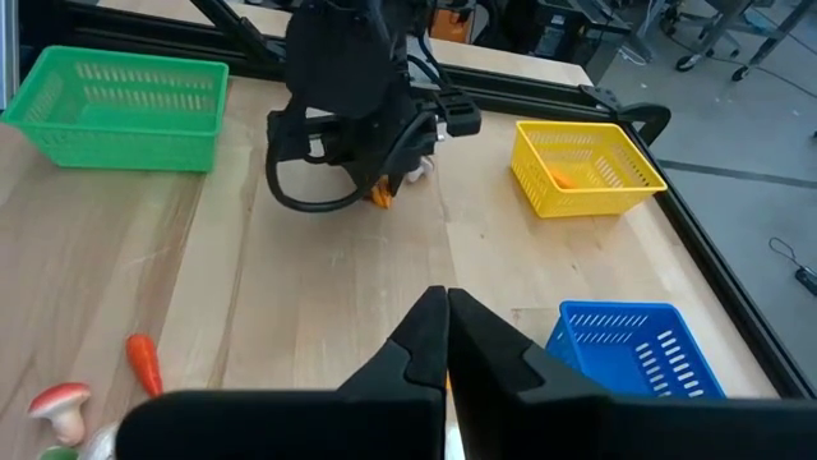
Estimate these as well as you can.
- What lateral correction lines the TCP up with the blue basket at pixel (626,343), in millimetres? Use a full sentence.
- Centering the tool tip on the blue basket calls for a sideways translation of 183 mm to the right.
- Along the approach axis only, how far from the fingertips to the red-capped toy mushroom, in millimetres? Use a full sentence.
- Along the gripper's pointing direction, the red-capped toy mushroom lies ahead of the fingertips by 87 mm.
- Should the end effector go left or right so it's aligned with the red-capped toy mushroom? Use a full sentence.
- To grasp the red-capped toy mushroom, the jaws have to slide left.
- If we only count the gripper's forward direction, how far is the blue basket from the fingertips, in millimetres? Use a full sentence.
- The forward distance from the fingertips along the approach axis to the blue basket is 217 mm.
